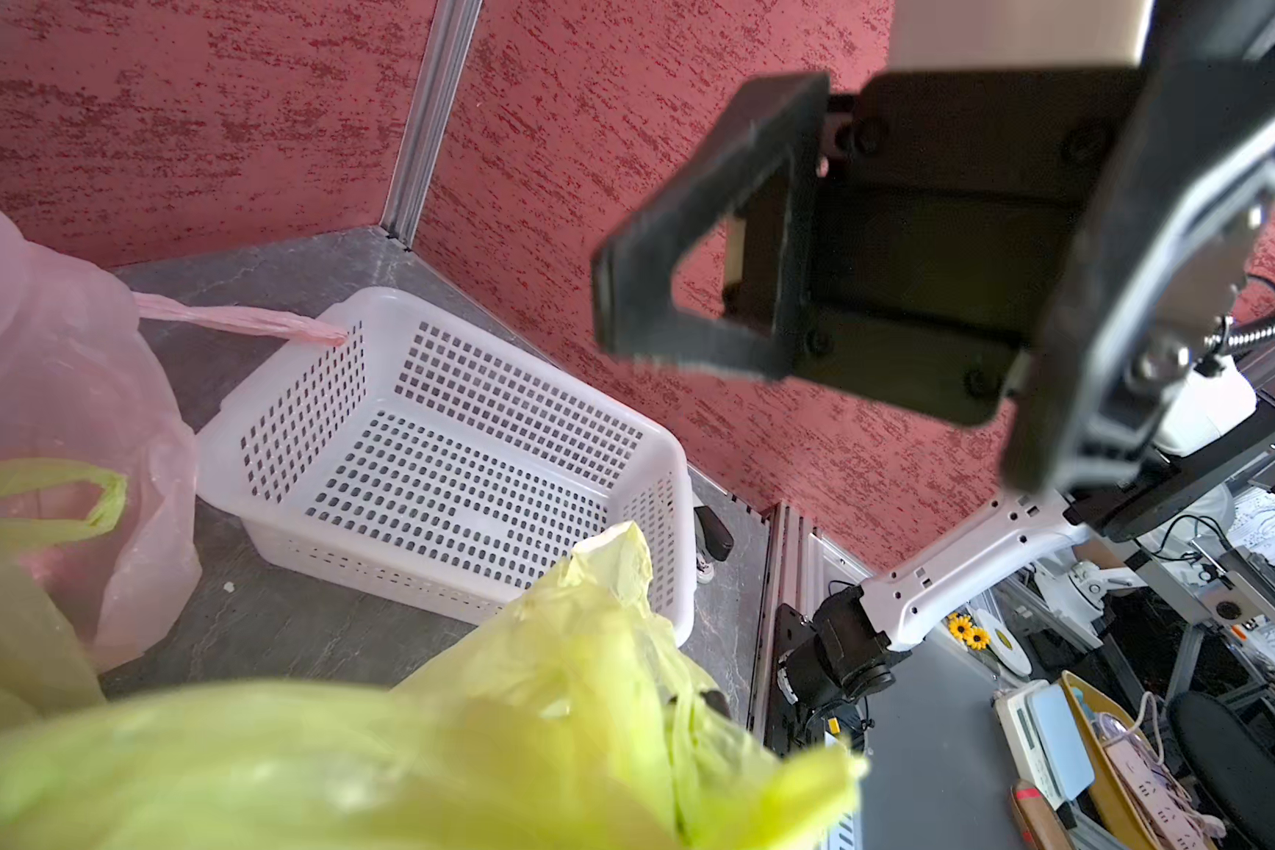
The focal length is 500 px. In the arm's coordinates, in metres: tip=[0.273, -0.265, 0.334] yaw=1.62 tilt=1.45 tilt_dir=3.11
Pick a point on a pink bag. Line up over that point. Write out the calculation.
Pink bag: pixel (135, 571)
Spot straight below the gripper: below the picture
Offset right in the picture: about -0.182 m
Offset up in the picture: about 0.115 m
Picture right, in the arm's axes = (cos(yaw), sin(yaw)) = (cos(1.62), sin(1.62)) = (-0.049, 0.999)
Picture up, in the arm's axes = (-sin(yaw), cos(yaw)) = (-0.999, -0.049)
Move = offset right * picture right + offset up * picture up = -0.182 * (-0.049, 0.999) + 0.115 * (-0.999, -0.049) = (-0.106, -0.187) m
New position = tip + move = (0.273, -0.265) + (-0.106, -0.187) = (0.167, -0.452) m
Distance to move = sqrt((-0.106)^2 + (-0.187)^2) = 0.215 m
Lined up already (within 0.02 m)? 0.215 >= 0.02, so no
